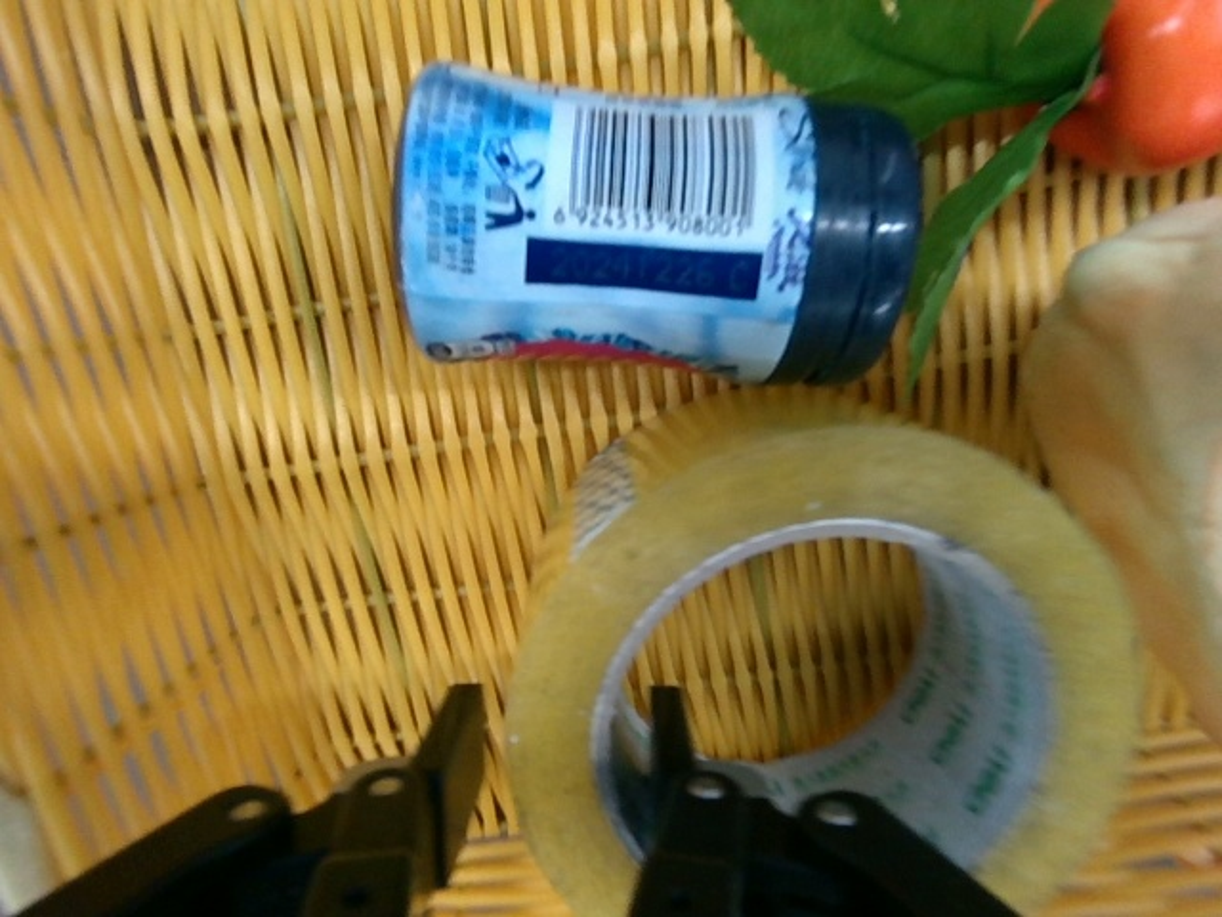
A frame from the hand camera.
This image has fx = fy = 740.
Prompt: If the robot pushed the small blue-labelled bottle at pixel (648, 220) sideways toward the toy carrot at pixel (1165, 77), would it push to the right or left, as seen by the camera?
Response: Right

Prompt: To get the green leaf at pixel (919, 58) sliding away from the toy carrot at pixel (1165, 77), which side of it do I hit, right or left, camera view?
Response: Right

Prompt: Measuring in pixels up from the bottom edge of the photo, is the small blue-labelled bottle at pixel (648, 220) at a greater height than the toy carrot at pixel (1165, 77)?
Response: No

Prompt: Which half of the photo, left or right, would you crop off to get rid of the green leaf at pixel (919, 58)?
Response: Right

